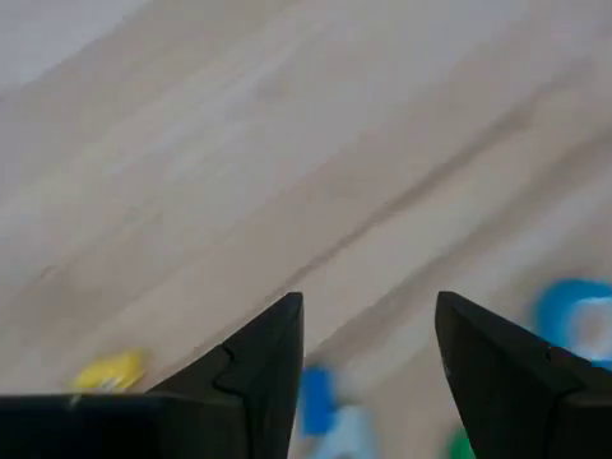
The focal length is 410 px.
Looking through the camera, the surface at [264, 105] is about 26cm away.
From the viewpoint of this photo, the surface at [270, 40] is 26cm away.
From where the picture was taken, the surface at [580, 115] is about 28cm away.
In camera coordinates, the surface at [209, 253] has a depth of 26cm.
